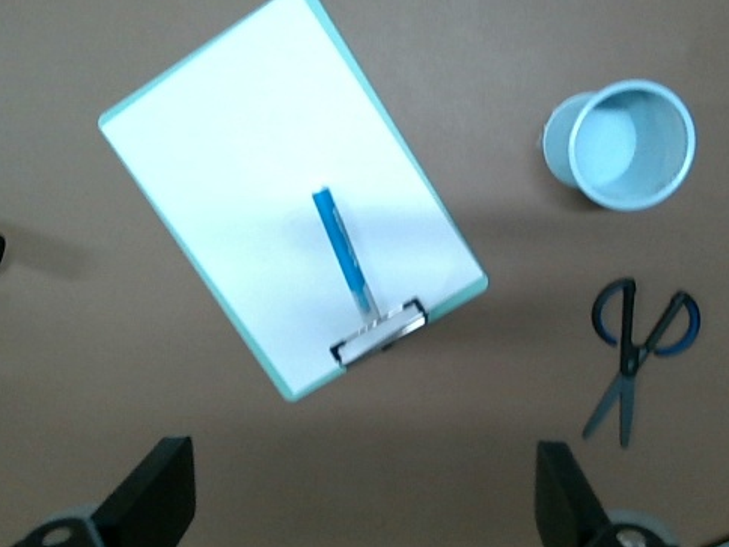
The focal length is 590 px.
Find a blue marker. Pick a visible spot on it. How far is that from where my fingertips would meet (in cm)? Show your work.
Where the fingertips would meet: pixel (370, 456), depth ≈ 16.4 cm
Blue marker: pixel (326, 207), depth ≈ 50.5 cm
Ahead = object depth − fingertip depth = 50.5 − 16.4 = 34.1 cm
Right of the fingertips ≈ -6.1 cm
Down from the fingertips ≈ -9.1 cm
Straight-line distance = √(ahead² + right² + down²) = √(34.1² + (-6.1)² + (-9.1)²) = 35.8 cm
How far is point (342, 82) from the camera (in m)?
0.501
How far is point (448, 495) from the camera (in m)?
0.569
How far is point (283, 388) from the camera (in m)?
0.551
